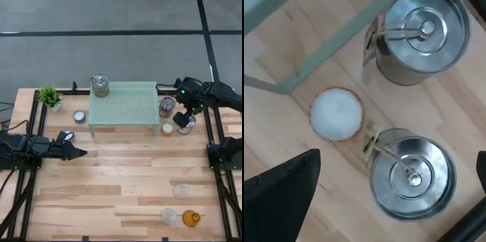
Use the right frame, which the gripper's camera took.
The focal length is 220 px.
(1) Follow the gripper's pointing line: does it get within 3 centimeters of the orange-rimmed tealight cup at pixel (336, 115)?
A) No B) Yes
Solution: A)
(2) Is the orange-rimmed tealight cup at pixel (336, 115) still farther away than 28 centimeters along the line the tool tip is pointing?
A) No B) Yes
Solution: A)
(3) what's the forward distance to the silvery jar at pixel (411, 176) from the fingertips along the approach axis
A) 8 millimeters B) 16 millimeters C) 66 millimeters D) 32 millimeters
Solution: C)
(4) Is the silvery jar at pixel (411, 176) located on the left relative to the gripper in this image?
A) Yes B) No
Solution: B)
